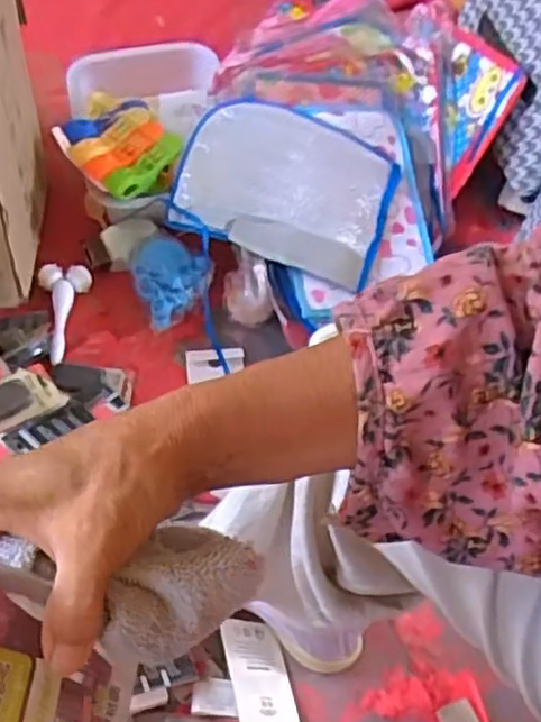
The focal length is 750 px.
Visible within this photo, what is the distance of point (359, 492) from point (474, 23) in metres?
0.958

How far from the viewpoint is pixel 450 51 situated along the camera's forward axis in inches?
46.09

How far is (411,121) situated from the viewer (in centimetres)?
112.2

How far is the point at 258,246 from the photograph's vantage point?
97.5 cm

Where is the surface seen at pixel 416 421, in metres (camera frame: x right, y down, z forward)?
(0.061, 0.030, 0.338)

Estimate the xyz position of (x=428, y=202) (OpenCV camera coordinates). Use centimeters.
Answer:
(19.2, -18.2, 109.1)

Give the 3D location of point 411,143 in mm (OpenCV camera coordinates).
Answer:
(169, -256, 1106)

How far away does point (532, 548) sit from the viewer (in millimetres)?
359

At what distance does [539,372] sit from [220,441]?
0.129 m

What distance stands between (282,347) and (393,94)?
0.385 meters

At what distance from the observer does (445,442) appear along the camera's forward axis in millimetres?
340

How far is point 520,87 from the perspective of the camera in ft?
3.495

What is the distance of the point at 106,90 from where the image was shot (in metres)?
1.179

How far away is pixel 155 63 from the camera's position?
1180 millimetres

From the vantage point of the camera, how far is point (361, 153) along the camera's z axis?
1077 mm
